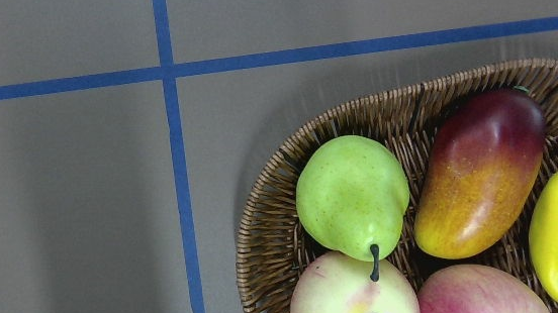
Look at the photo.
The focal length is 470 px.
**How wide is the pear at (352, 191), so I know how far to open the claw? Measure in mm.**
70 mm.

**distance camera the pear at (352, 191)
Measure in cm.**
27.8 cm.

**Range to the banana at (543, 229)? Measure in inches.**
12.1 in.

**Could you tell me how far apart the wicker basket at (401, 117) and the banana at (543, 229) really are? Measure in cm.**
11.6 cm.

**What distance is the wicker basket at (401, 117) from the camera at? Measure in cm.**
33.0 cm.

